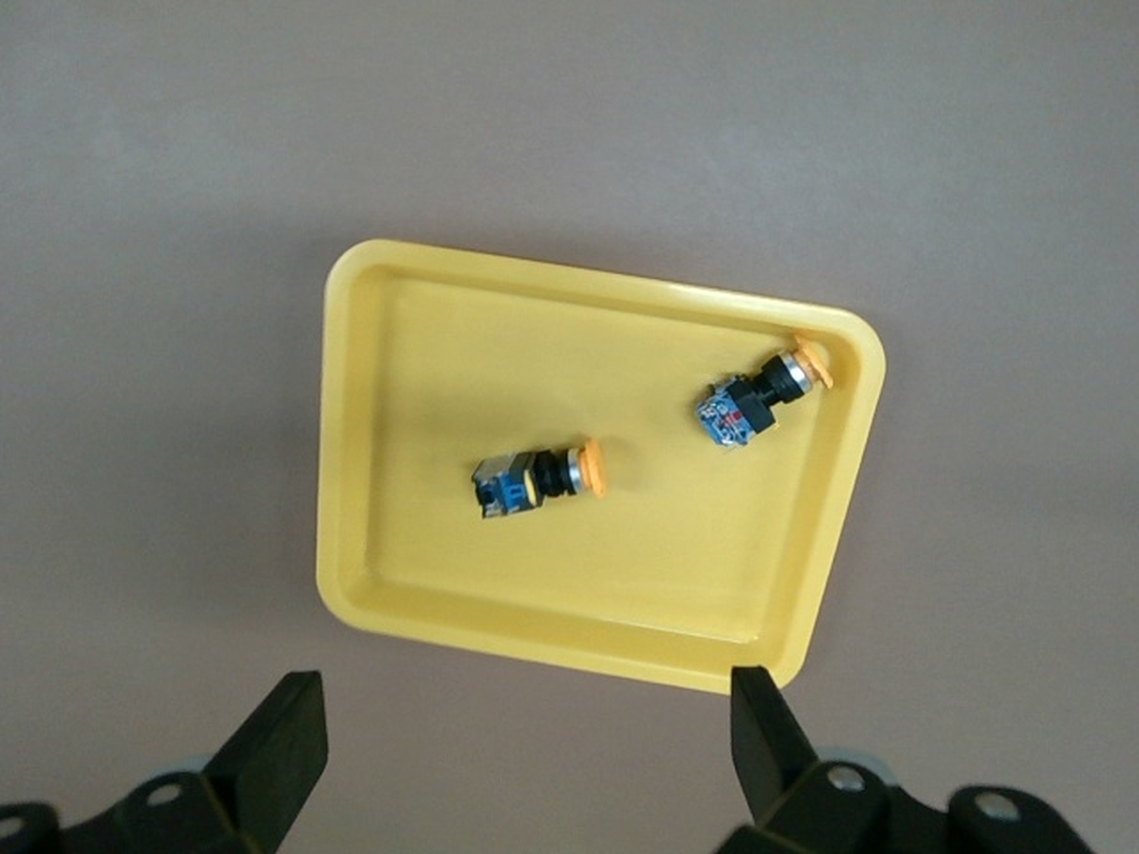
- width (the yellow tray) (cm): 33.0
